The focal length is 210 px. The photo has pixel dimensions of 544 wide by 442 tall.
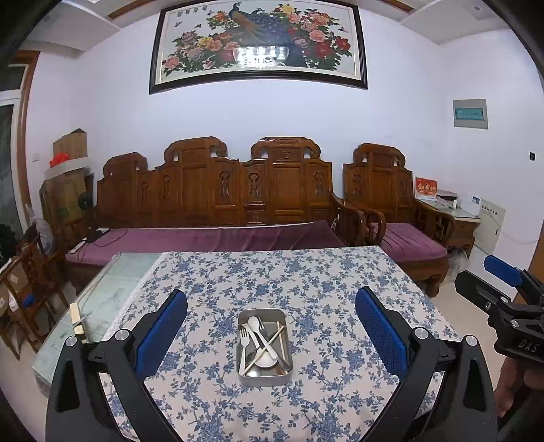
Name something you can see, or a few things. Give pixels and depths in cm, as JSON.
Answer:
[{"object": "table", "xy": [211, 268], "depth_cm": 81.2}, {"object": "sofa", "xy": [217, 190], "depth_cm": 151.3}]

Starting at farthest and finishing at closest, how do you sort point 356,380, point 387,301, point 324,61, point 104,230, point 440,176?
point 440,176
point 104,230
point 324,61
point 387,301
point 356,380

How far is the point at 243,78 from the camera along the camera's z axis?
1273mm

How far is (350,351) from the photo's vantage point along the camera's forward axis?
445 millimetres

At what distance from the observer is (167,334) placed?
0.086 m

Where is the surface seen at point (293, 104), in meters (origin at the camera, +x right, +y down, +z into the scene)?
(0.168, -0.960, 1.374)

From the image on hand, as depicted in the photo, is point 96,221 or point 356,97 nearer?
point 356,97

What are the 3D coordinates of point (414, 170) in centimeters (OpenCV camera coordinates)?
(129.7, -55.4, 152.4)

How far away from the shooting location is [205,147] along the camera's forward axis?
1439 millimetres

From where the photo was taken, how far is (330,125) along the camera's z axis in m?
1.436

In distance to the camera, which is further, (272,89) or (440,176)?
(440,176)

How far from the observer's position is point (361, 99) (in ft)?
4.420

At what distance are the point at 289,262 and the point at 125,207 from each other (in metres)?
1.516

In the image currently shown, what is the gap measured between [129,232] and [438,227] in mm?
2448

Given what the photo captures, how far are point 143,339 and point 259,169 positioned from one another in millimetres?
1524

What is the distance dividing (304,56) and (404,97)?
37.78 inches

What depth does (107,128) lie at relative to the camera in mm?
1311

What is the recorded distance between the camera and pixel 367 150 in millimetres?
1480
